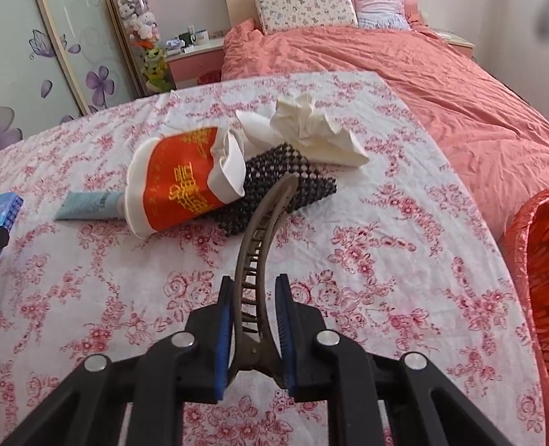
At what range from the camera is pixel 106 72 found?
5.128 ft

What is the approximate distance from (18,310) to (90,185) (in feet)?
0.521

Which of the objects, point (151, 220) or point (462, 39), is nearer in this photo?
point (151, 220)

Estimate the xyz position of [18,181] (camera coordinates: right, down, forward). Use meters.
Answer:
(-0.393, -0.063, 0.308)

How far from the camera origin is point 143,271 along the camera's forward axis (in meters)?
0.187

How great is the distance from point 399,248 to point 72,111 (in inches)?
69.08

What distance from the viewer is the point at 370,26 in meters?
1.562

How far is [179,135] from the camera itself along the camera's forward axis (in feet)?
0.676

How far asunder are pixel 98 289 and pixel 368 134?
280 millimetres

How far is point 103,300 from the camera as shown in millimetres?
173

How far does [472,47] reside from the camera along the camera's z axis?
1.585 meters

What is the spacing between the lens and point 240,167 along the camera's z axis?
19.7cm

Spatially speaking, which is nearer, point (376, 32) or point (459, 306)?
point (459, 306)

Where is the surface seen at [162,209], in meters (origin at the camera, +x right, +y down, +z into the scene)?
(-0.076, -0.009, 0.183)

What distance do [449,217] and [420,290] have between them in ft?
0.237

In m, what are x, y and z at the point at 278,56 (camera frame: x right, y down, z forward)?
(0.028, -0.804, 1.223)

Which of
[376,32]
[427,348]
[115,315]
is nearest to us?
[427,348]

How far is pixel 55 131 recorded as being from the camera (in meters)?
0.404

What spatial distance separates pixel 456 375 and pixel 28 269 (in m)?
0.346

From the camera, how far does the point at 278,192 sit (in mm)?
124

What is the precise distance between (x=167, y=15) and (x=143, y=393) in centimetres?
242.0

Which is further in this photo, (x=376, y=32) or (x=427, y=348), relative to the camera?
(x=376, y=32)

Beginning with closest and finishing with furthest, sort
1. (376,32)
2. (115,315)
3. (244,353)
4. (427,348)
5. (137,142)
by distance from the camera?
1. (244,353)
2. (427,348)
3. (115,315)
4. (137,142)
5. (376,32)
